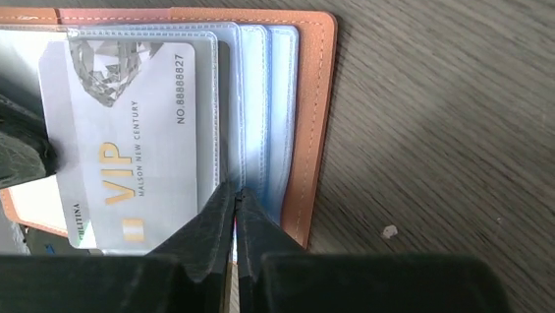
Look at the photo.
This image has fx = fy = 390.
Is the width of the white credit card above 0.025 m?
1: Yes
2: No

1

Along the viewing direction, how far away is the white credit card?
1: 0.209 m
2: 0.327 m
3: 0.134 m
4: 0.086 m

3

